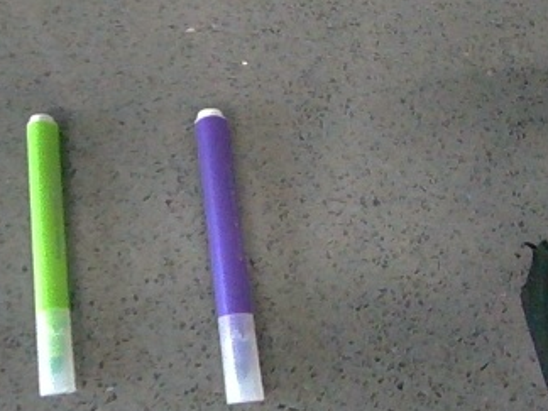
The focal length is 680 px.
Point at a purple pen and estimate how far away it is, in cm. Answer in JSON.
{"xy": [242, 376], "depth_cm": 27.8}
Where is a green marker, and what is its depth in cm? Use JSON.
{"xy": [43, 136], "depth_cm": 33.5}
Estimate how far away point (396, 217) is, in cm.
30.3
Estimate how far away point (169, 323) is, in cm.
29.9
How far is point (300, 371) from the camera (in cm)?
28.3
